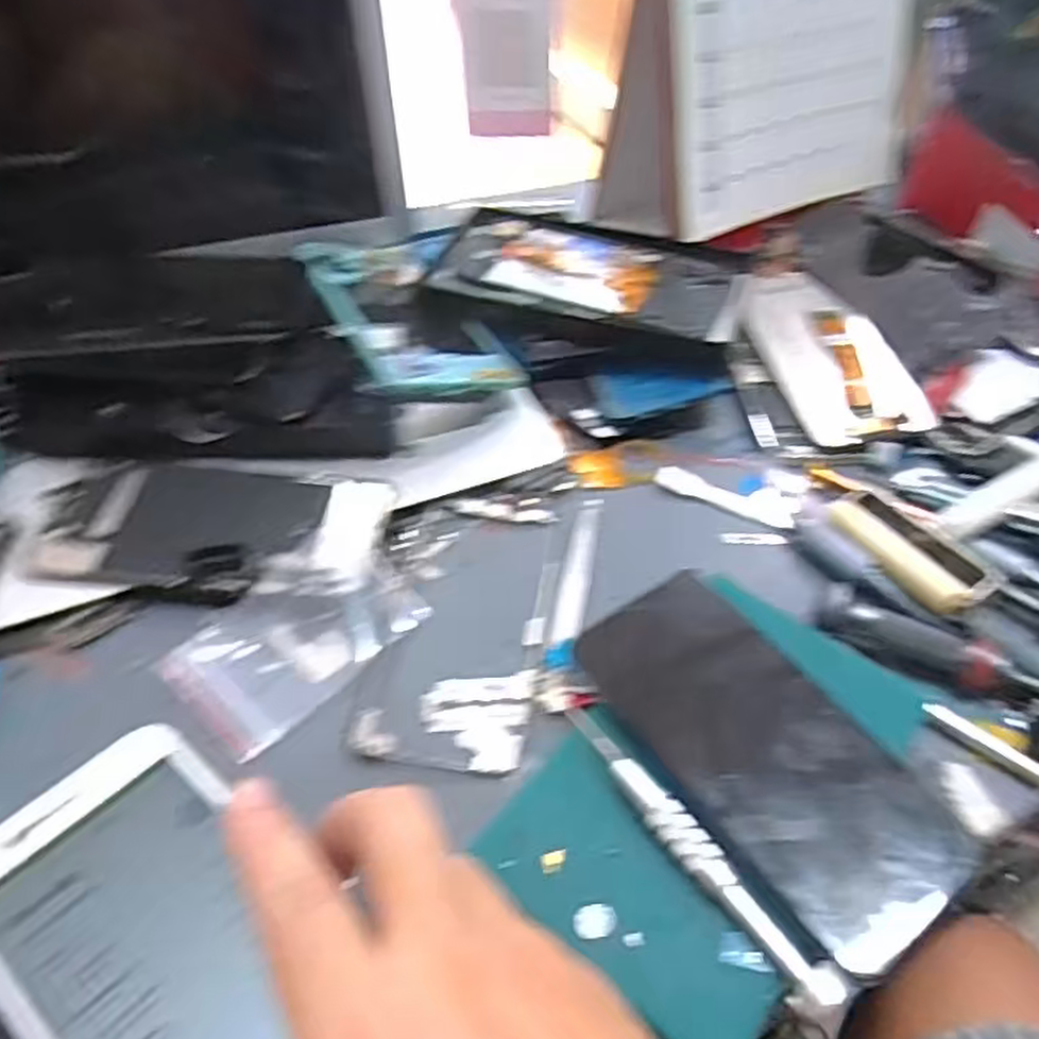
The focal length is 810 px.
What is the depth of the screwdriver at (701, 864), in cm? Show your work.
Edge pixels: (566, 715), (839, 1006)
Real size across the line of sight: about 13.6 cm
Apparent size = sqrt((839 - 566)^2 + (1006 - 715)^2) = 399 px
Distance = focal length * real size / apparent size = 810 * 13.6 / 399 = 27.6 cm
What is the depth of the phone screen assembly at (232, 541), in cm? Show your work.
Edge pixels: (44, 519), (378, 548)
Real size across the line of sight: about 14.9 cm
Apparent size = sqrt((378 - 44)^2 + (548 - 519)^2) = 335 px
Distance = focal length * real size / apparent size = 810 * 14.9 / 335 = 36.0 cm
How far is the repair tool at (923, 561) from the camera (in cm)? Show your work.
Edge pixels: (830, 502), (982, 602)
Real size across the line of sight: about 8.5 cm
Apparent size = sqrt((982 - 830)^2 + (602 - 502)^2) = 182 px
Distance = focal length * real size / apparent size = 810 * 8.5 / 182 = 37.8 cm
